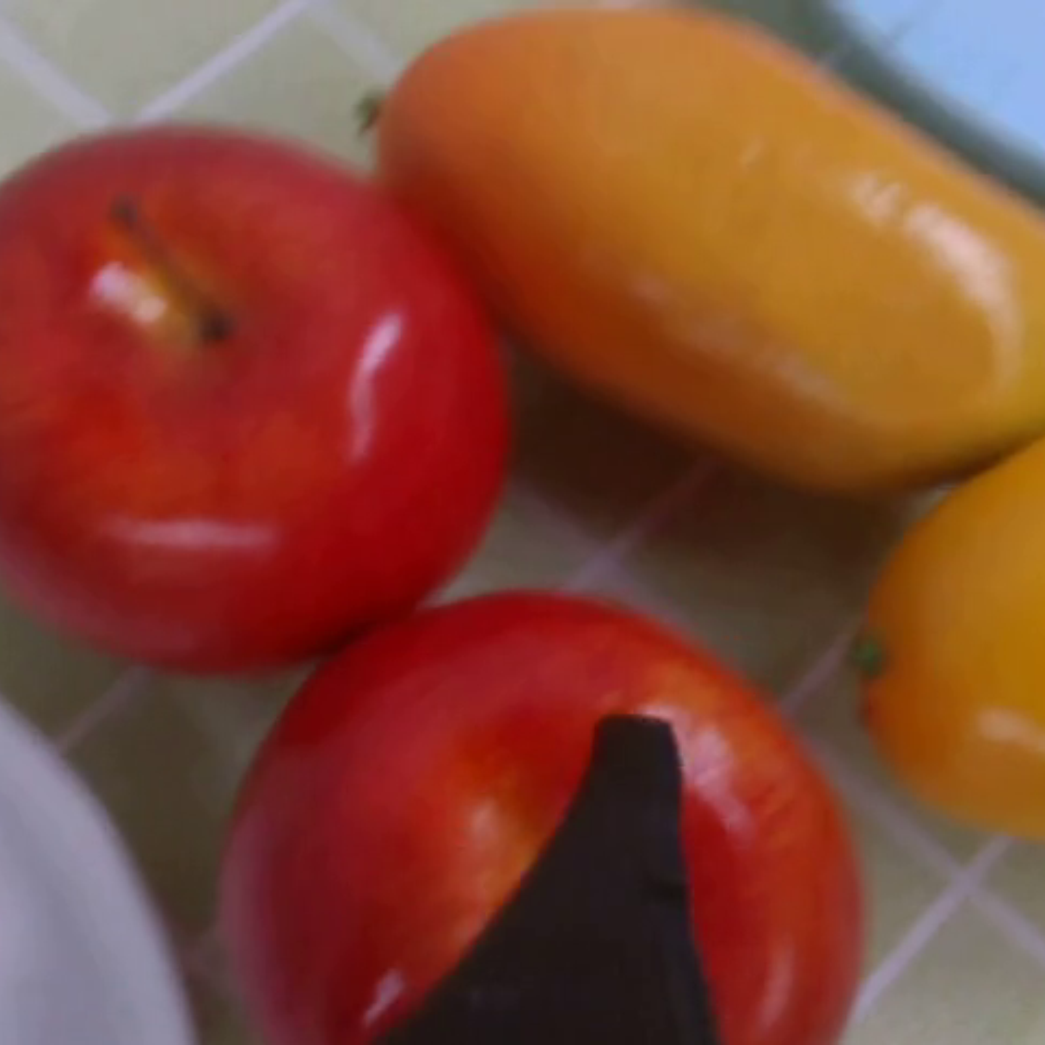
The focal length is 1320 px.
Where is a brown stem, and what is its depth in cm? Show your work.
Pixel: (214, 325)
Endpoints: (113, 206), (224, 338)
Span in the image = sqrt((224 - 113)^2 + (338 - 206)^2) = 172 px
Real span: about 2.1 cm
Distance from the camera = focal length * real span / span in the image = 1320 * 2.1 / 172 = 16.1 cm
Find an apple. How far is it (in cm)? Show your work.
Pixel: (214, 397)
Endpoints: (212, 129), (212, 669)
Span in the image = 669 - 129 = 540 px
Real span: about 7.1 cm
Distance from the camera = focal length * real span / span in the image = 1320 * 7.1 / 540 = 17.4 cm
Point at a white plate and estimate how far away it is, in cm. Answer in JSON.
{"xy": [27, 930], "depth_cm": 20.5}
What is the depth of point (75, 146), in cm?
17.1
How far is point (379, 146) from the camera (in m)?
0.205
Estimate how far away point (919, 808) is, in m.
0.219
